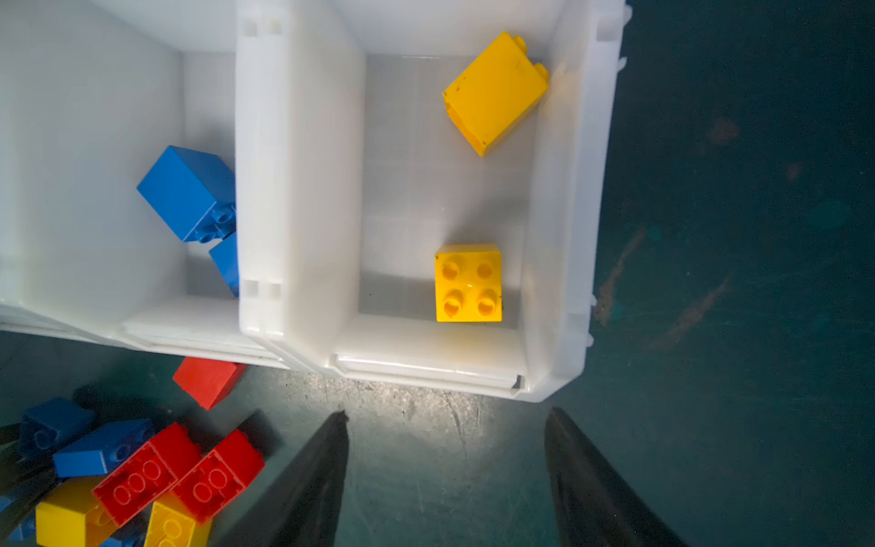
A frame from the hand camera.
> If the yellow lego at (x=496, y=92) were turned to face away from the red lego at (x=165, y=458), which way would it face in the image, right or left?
Right.
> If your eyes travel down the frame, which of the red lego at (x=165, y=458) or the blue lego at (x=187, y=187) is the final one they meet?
The red lego.
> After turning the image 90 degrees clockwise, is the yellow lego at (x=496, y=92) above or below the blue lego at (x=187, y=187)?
Below.
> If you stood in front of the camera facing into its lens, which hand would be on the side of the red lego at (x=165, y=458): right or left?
Right.
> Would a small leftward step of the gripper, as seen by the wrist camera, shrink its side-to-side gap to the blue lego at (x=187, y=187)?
Yes.
